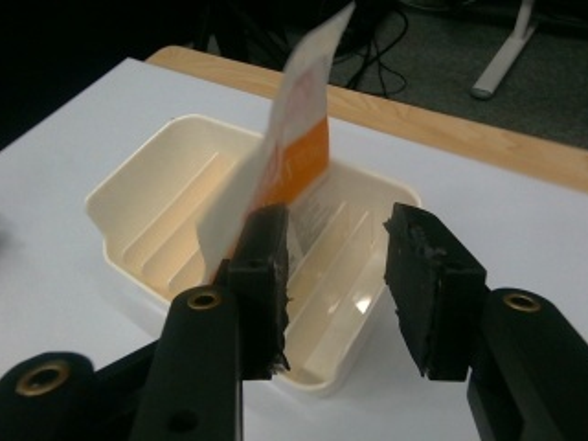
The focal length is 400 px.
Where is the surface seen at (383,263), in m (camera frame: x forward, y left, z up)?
(0.339, -0.076, -0.037)

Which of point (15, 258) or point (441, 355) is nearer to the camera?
point (441, 355)

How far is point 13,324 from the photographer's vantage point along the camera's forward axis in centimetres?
36.4

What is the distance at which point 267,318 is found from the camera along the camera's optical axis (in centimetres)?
7.5

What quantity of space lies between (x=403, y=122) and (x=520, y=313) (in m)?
0.45

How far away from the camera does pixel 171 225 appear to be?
1.101 ft

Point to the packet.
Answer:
[300, 157]

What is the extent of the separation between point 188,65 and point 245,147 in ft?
1.17

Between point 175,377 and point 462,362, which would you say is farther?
point 462,362

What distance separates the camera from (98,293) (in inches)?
14.58

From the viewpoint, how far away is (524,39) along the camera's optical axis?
1.54 metres

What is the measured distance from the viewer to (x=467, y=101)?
1439mm

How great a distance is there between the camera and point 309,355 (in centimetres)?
30.2

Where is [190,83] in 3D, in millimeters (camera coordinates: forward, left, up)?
(559, 145, 192)

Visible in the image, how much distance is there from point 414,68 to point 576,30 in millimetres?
666

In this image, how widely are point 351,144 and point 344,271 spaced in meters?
0.16

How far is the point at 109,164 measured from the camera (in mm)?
481

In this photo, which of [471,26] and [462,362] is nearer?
[462,362]
